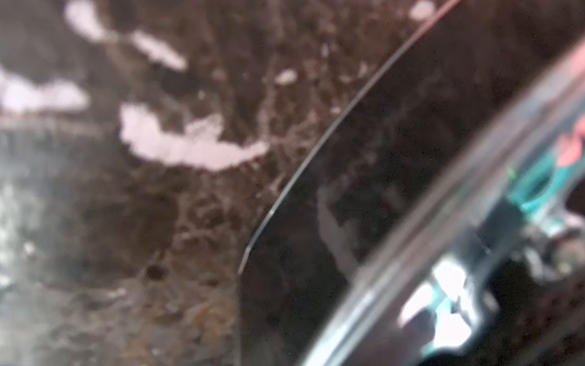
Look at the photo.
The scene depth at pixel (235, 223) is 0.077m.
The actual distance between pixel (333, 30) and pixel (235, 223) is close to 0.035m.
The distance between the lens and pixel (220, 2) is 0.064m.
The distance between the lens and pixel (142, 96) is 0.066m.
